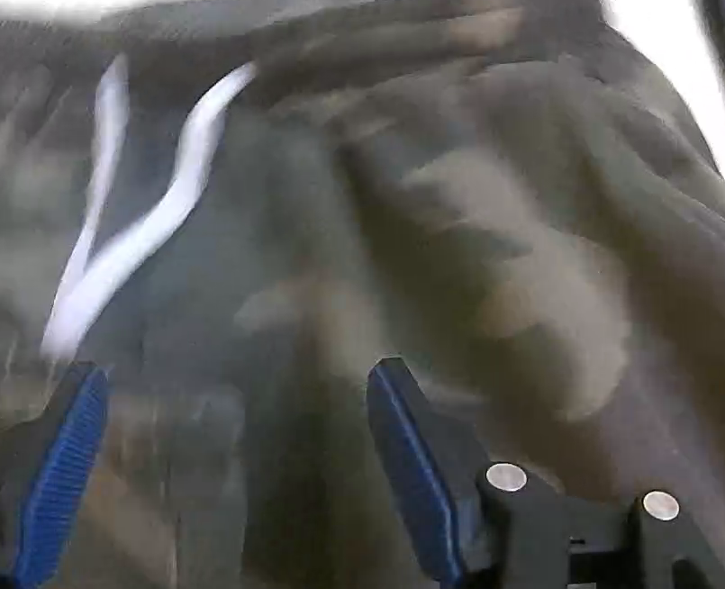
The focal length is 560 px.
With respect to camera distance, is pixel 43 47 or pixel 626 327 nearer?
pixel 626 327

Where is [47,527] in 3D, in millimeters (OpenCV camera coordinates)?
(-46, 37, 70)

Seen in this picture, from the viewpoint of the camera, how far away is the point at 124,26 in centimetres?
18.8

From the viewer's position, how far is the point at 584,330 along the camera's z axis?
143 millimetres

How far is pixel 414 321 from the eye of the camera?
0.16 m

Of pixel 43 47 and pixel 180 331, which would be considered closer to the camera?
pixel 180 331

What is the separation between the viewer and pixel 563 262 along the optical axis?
0.15 meters

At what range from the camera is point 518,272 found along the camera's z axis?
0.15 meters

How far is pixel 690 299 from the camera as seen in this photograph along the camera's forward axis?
138 mm

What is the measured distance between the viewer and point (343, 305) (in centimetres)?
15.6

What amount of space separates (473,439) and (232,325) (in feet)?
0.28

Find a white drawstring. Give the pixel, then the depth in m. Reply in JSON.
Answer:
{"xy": [185, 183], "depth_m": 0.176}

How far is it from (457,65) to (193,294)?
12.0cm

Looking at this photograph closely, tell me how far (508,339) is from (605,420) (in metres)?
0.04

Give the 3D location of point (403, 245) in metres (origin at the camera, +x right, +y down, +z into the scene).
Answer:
(0.012, -0.014, 0.162)

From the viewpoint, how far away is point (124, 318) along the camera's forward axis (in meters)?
0.16

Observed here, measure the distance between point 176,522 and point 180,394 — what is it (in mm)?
37

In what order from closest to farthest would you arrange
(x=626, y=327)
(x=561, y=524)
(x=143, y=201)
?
(x=561, y=524), (x=626, y=327), (x=143, y=201)
